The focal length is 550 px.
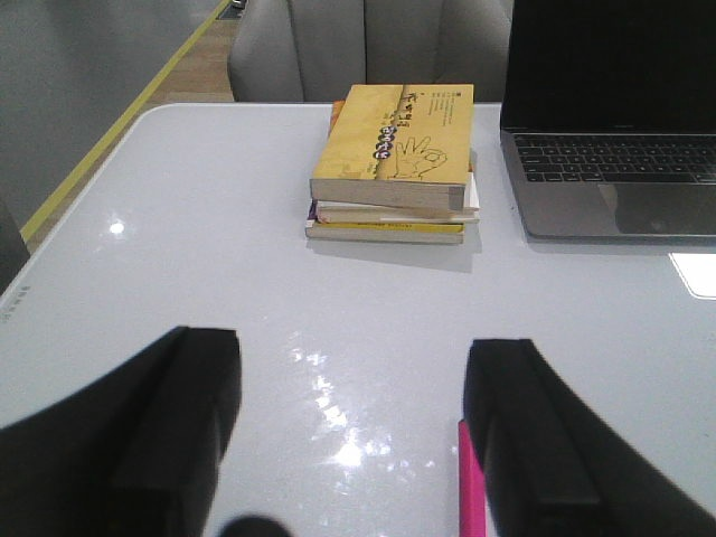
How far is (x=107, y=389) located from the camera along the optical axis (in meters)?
0.083

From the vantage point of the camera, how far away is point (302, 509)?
33.8cm

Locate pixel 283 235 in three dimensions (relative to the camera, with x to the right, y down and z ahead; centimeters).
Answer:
(-7.5, -0.8, 54.7)

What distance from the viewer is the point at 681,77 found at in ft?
2.089

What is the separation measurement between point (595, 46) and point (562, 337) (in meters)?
0.367

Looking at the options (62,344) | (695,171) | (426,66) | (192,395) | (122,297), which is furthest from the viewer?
(426,66)

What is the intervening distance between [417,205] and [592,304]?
0.172 metres

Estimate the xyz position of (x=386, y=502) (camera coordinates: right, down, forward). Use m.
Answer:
(0.017, 0.159, 0.340)

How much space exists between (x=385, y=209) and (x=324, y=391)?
0.624 feet

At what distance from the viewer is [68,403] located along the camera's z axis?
0.079 meters

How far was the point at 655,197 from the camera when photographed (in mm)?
562

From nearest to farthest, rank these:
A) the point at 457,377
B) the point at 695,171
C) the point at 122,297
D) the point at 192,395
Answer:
the point at 192,395
the point at 457,377
the point at 122,297
the point at 695,171

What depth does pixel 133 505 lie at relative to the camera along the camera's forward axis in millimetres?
71

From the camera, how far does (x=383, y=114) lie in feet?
1.971

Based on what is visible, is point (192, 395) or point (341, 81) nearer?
point (192, 395)

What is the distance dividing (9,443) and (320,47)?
978 millimetres

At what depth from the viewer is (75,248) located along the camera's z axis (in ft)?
1.762

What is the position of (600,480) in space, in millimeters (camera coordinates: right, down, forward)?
(32, 31, 73)

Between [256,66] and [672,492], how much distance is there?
92.0cm

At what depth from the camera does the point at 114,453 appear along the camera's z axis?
0.244ft

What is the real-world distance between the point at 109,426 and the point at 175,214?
0.533 m

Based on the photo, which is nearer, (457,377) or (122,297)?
(457,377)

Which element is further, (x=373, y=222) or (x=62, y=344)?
(x=373, y=222)
